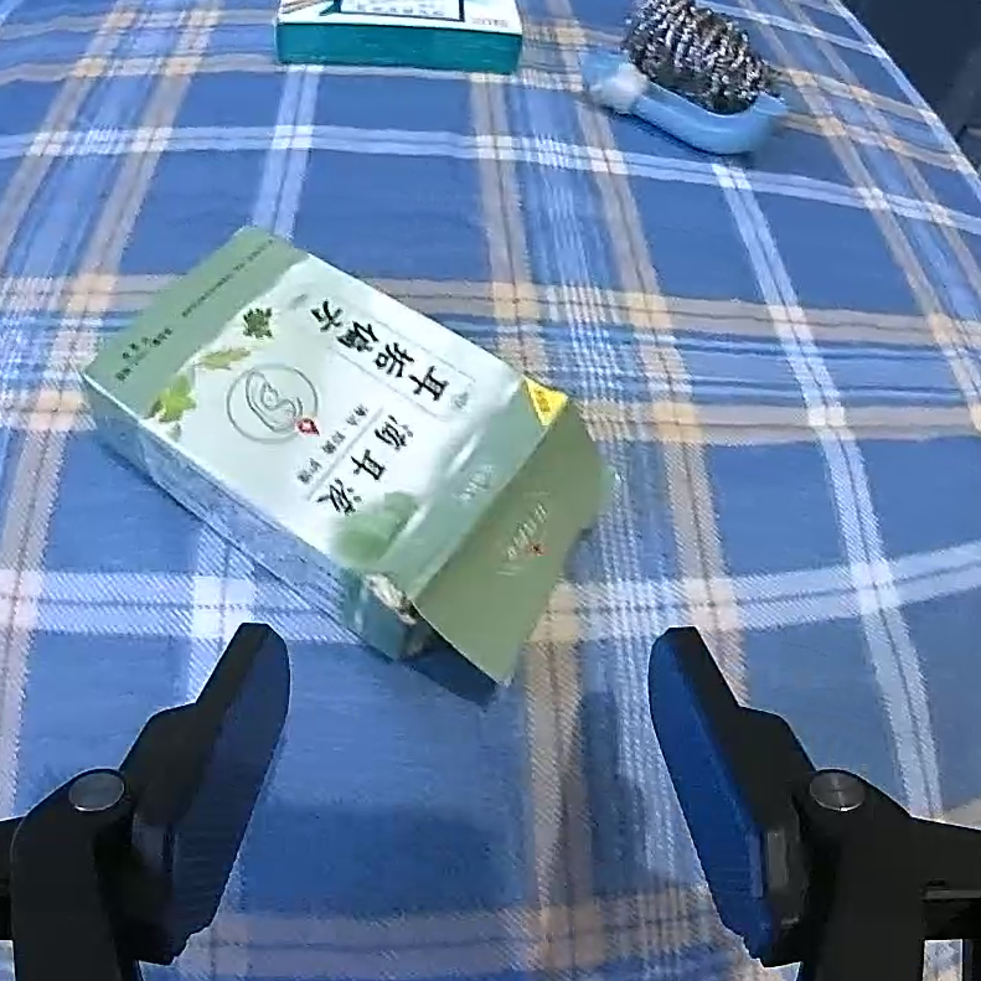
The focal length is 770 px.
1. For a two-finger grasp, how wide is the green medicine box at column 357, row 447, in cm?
Just about 6.1 cm.
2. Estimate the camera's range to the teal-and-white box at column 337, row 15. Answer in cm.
Close to 24.0 cm.
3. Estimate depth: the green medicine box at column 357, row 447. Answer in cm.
Estimated at 14.2 cm.
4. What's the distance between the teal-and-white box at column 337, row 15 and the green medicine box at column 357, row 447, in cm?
18.3 cm or so.
